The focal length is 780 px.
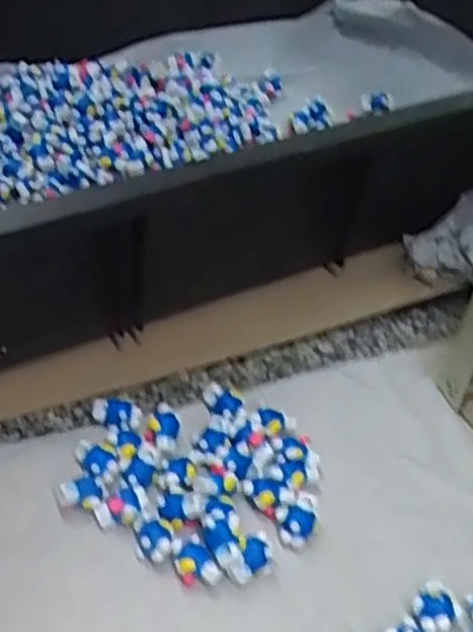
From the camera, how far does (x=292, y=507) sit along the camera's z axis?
1.055 ft

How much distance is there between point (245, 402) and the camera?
1.169 ft

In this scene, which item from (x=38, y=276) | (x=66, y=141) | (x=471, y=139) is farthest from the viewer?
(x=66, y=141)

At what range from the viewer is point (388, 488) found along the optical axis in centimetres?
34.1

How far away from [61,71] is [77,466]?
291mm

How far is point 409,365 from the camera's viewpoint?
399mm

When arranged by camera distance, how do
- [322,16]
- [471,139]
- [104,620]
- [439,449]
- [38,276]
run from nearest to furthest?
[104,620] < [38,276] < [439,449] < [471,139] < [322,16]

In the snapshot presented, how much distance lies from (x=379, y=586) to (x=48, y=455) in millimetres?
146

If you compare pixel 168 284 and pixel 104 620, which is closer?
pixel 104 620

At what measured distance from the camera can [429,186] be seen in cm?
43.2

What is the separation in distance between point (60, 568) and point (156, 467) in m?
0.058

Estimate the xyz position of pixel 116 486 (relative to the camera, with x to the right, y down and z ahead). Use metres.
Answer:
(-0.050, 0.072, 0.321)

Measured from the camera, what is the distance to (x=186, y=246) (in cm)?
35.9

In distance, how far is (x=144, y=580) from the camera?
0.303 metres

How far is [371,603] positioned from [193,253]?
0.170 m

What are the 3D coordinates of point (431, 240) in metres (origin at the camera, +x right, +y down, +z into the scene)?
(0.104, -0.040, 0.440)

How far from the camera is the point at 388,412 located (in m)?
0.371

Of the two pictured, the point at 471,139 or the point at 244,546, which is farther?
the point at 471,139

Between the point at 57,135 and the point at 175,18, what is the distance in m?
0.178

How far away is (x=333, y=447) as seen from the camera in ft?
1.160

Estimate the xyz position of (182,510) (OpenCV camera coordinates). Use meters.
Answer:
(-0.022, 0.080, 0.315)

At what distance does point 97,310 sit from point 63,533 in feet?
0.350
